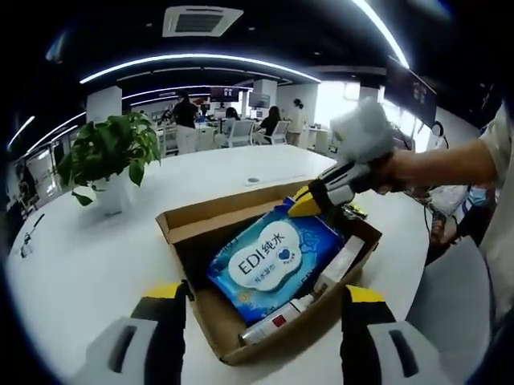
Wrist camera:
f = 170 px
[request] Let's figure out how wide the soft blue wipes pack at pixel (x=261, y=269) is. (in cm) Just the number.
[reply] 10.8
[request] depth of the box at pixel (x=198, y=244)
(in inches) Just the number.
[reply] 8.5
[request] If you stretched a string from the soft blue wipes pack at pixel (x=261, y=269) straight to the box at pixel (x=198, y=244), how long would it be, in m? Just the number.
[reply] 0.091
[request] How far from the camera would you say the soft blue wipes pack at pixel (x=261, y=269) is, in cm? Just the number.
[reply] 21.1
